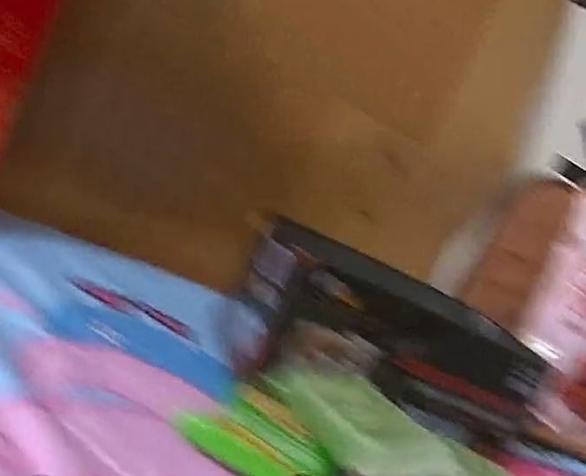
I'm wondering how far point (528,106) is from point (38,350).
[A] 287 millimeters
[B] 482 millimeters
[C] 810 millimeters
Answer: B
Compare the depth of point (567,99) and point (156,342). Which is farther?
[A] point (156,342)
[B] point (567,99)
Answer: B
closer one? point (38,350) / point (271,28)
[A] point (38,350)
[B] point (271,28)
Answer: A
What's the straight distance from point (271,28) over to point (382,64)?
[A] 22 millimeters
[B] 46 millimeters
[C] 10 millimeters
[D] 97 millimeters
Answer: D
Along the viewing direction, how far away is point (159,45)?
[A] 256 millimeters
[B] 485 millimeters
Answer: B
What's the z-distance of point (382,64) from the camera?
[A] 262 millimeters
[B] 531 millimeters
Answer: B
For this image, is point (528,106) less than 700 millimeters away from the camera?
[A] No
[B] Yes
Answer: B
